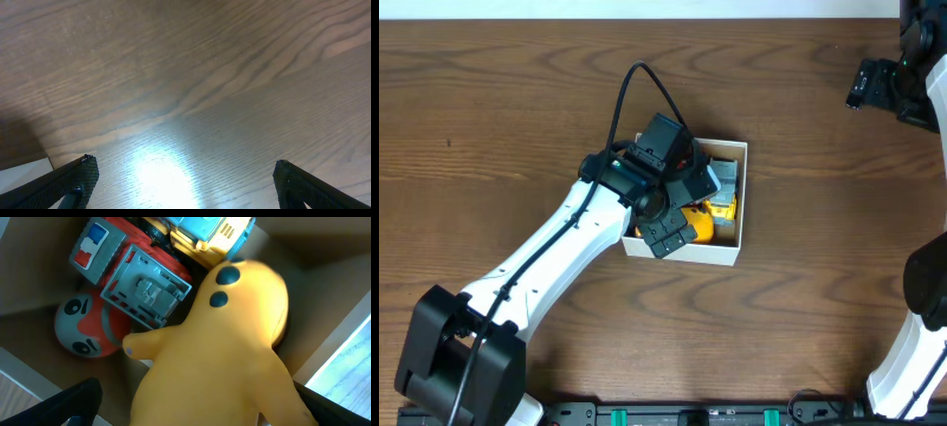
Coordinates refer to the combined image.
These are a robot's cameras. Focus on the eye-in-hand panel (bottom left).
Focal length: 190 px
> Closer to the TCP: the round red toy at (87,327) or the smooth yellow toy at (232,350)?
the smooth yellow toy
